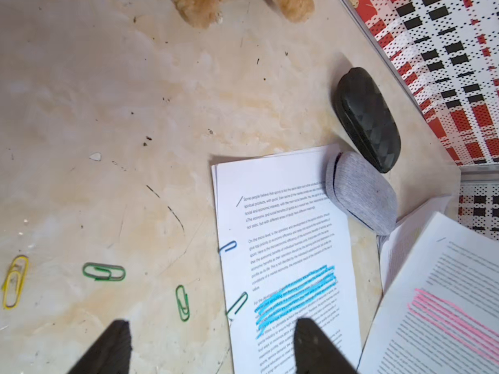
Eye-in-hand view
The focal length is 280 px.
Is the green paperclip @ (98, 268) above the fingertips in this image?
yes
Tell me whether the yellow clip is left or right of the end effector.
left
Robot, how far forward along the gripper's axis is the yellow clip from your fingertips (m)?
approximately 0.061 metres
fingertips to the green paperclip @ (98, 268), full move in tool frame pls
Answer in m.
0.077 metres left; 0.048 metres down; 0.079 metres forward
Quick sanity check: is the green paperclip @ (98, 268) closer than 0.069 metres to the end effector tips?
no
